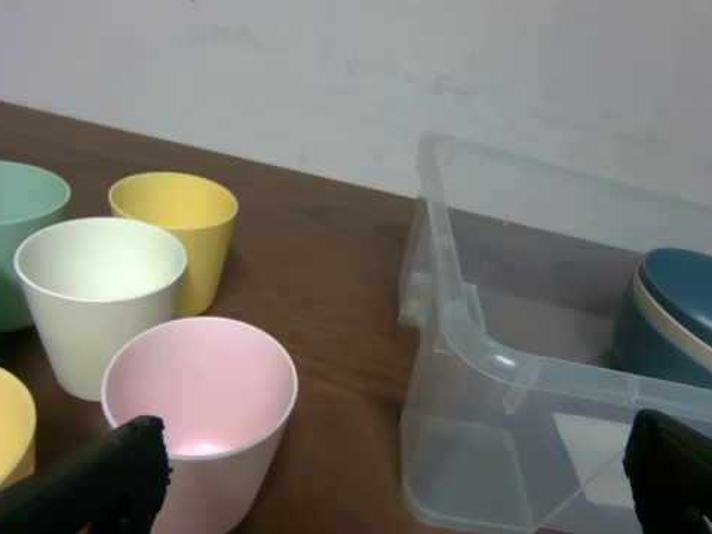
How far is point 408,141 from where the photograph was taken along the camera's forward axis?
0.58 meters

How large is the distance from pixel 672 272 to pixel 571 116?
233 millimetres

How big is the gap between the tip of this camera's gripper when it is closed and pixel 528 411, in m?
0.12

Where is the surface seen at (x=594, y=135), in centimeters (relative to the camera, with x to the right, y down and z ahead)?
(28.4, -15.7, 55.5)

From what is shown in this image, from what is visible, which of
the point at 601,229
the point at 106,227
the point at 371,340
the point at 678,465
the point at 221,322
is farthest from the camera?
the point at 601,229

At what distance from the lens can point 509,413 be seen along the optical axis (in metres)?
0.20

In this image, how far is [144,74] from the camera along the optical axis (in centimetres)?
55.8

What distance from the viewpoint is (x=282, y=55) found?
535 mm

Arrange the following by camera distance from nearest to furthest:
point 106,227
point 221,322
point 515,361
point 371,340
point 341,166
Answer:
point 515,361, point 221,322, point 106,227, point 371,340, point 341,166

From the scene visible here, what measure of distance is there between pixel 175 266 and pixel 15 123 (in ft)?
1.34

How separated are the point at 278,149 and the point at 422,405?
16.80 inches

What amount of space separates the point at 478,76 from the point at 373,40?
12.3cm

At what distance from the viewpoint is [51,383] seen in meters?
0.29

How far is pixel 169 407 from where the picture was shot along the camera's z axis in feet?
0.80

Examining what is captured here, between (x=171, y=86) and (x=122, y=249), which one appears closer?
(x=122, y=249)

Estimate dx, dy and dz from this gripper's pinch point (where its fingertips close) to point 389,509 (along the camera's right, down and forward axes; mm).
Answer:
(13, 99, 168)

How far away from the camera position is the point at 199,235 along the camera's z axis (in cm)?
30.3

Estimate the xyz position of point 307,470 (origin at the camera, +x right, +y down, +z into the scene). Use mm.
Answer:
(-27, 115, 272)

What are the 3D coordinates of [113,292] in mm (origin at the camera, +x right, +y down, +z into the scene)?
(-145, 16, 298)

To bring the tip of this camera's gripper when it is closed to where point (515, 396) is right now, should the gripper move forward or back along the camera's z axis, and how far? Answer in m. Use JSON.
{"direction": "forward", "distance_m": 0.088}

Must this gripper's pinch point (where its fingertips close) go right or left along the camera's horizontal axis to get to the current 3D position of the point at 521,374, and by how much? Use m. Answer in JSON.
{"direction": "right", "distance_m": 0.057}

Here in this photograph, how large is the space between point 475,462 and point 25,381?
25.4cm

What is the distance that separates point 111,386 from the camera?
19.6 centimetres

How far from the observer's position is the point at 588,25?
49.4cm

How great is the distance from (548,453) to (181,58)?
538mm

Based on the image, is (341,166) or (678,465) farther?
(341,166)
